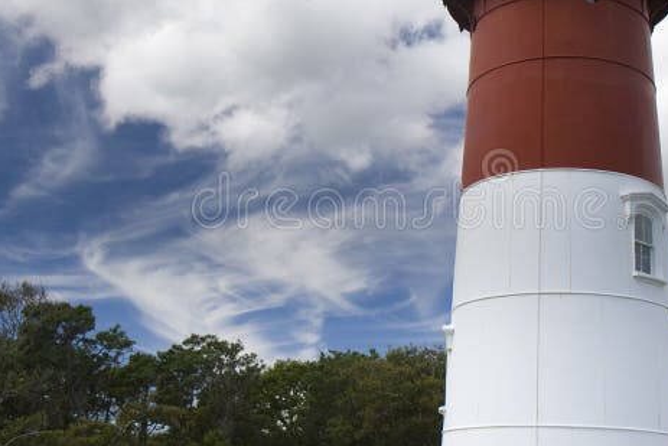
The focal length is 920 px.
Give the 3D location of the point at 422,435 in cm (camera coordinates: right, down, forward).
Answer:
(317, 757, 3320)

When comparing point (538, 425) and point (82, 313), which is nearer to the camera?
point (538, 425)

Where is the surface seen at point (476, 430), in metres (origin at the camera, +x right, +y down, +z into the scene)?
(2.17, 3.14, 13.98)

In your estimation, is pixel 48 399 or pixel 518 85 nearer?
pixel 518 85

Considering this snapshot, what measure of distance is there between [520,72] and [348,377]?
77.5 feet

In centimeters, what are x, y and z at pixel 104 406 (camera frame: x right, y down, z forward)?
(-992, 795, 4154)

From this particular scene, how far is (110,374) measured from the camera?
1616 inches

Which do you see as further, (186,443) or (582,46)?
(186,443)

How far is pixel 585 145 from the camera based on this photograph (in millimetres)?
14341

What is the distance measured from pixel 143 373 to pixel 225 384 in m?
4.79

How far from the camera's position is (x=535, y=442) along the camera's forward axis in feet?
43.6

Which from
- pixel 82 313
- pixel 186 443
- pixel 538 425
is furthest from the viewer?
pixel 82 313

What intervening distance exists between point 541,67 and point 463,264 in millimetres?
3487

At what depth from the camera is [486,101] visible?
613 inches

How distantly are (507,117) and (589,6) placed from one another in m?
2.33

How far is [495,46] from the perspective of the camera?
15.6 m

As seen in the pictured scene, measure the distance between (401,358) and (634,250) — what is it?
75.7 ft

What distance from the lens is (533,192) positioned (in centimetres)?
1436

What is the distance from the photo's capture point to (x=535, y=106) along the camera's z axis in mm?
14680

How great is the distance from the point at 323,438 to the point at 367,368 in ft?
10.6

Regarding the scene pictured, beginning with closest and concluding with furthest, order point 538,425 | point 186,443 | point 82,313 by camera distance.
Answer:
point 538,425 → point 186,443 → point 82,313

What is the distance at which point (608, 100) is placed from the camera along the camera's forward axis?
1461cm

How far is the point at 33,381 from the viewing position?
31982 mm
